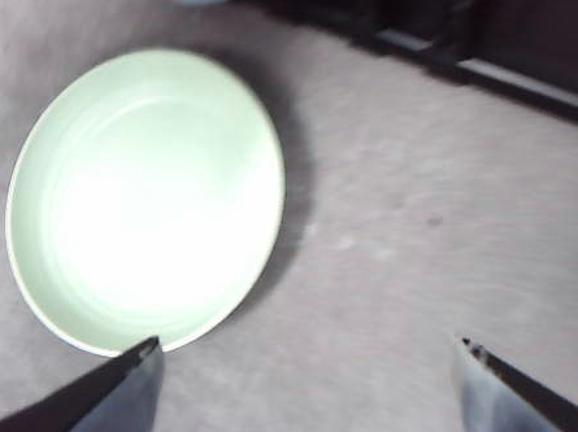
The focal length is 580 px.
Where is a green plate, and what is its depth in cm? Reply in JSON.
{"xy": [147, 195], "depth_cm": 39.9}
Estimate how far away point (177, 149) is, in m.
0.398
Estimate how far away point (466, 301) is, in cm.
32.8
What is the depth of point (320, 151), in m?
0.371
